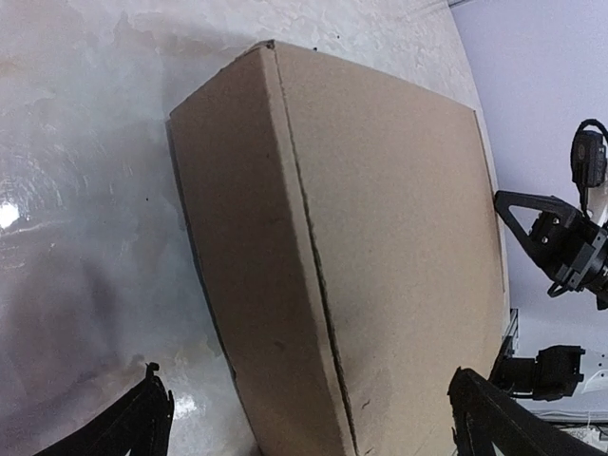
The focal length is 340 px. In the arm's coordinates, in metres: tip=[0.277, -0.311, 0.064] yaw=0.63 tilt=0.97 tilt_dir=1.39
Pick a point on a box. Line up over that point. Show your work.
Box: pixel (336, 189)
Where the gripper would land: (211, 362)
Gap right in the picture ≈ 0.008 m
Gap up in the picture ≈ 0.064 m
Picture right, in the arm's axes = (cos(yaw), sin(yaw)) = (cos(0.63), sin(0.63)) = (0.808, 0.589)
Picture up, in the arm's axes = (-sin(yaw), cos(yaw)) = (-0.589, 0.808)
Move = gap right × picture right + gap up × picture up = 0.008 × (0.808, 0.589) + 0.064 × (-0.589, 0.808) = (-0.031, 0.056) m
Goal = tip + move = (0.277, -0.311) + (-0.031, 0.056) = (0.246, -0.255) m
Length of the move = √((-0.031)² + 0.056²) = 0.064 m
Lined up before the move (within 0.02 m)? 0.064 ≥ 0.02, so no
